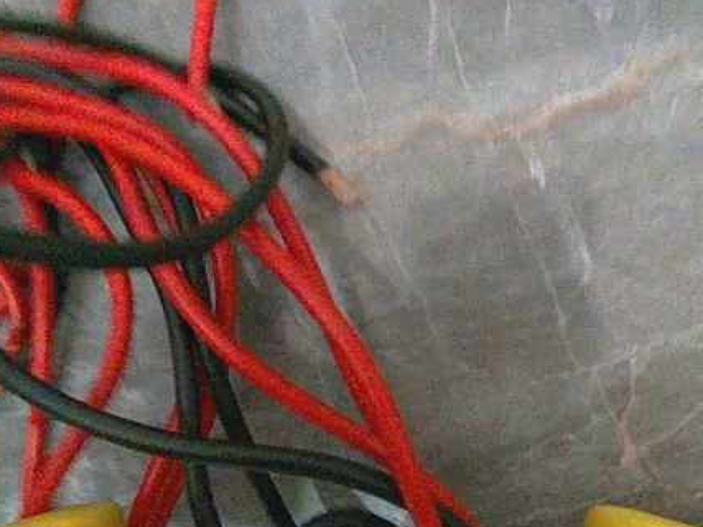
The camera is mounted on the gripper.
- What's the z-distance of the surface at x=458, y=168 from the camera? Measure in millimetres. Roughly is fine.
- about 100 millimetres
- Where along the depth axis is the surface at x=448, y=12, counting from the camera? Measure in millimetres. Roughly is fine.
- about 100 millimetres
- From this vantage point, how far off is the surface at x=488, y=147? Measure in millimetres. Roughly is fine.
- about 99 millimetres
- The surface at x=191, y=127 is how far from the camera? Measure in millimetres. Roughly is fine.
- about 109 millimetres
